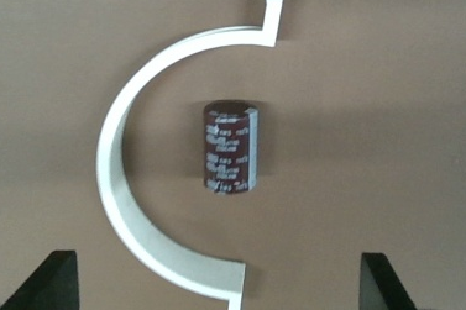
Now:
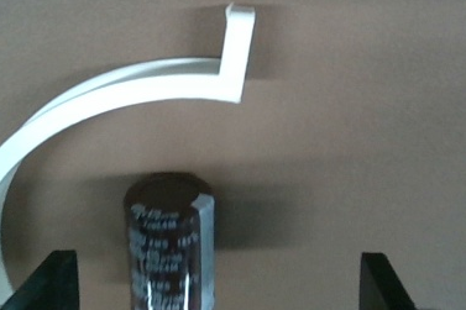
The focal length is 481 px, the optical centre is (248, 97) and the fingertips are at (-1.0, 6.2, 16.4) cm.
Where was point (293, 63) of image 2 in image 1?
[306, 30]
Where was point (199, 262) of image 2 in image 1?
[248, 148]
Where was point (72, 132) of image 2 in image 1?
[170, 73]
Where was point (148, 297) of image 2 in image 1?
[217, 169]
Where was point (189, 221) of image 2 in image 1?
[244, 119]
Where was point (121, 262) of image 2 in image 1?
[197, 159]
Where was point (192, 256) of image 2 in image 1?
[244, 143]
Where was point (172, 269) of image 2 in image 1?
[232, 150]
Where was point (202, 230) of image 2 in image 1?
[250, 128]
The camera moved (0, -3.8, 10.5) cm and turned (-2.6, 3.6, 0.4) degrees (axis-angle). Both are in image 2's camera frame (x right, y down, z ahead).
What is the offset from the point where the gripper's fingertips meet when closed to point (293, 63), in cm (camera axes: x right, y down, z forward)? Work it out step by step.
Same point in image 1: (306, 30)
Lens distortion: small
Corrected for the turn = (306, 30) rotated by (2.6, -3.6, -0.4) degrees = (275, 8)
Shift in y = 8 - 63 = -55 px
Pixels from centre = 8 - 97 = -89 px
Depth = (focal length × move down - pixels from centre × move ahead) / shift = (481 × (-3.8) - (-89) × 10.5) / (-55) = (-1827.8 - (-934.5)) / (-55) = -893.3 / (-55) = 16.2 cm
Right of the camera = (x - centre x) × depth / focal length = (293 - 248) × 16.2 / 481 = 1.5 cm
Down from the camera = (y - centre y) × depth / focal length = (63 - 97) × 16.2 / 481 = -1.1 cm
From the fingertips = (right, down, depth) - fingertips = (1.5, -1.1, 16.2) - (-1.0, 6.2, 16.4) = (2.5, -7.3, -0.2) cm
Between the fingers? no
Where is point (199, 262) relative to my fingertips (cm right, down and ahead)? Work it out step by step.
Same point in image 1: (248, 148)
Lens distortion: small
Corrected for the turn = (248, 148) rotated by (2.6, -3.6, -0.4) degrees = (218, 126)
Shift in y = 126 - 262 = -136 px
Pixels from centre = 126 - 97 = 29 px
Depth = (focal length × move down - pixels from centre × move ahead) / shift = (481 × (-3.8) - 29 × 10.5) / (-136) = (-1827.8 - 304.5) / (-136) = -2132.3 / (-136) = 15.7 cm
Right of the camera = (x - centre x) × depth / focal length = (199 - 248) × 15.7 / 481 = -1.6 cm
Down from the camera = (y - centre y) × depth / focal length = (262 - 97) × 15.7 / 481 = 5.4 cm
From the fingertips = (right, down, depth) - fingertips = (-1.6, 5.4, 15.7) - (-1.0, 6.2, 16.4) = (-0.6, -0.8, -0.7) cm
Between the fingers? yes
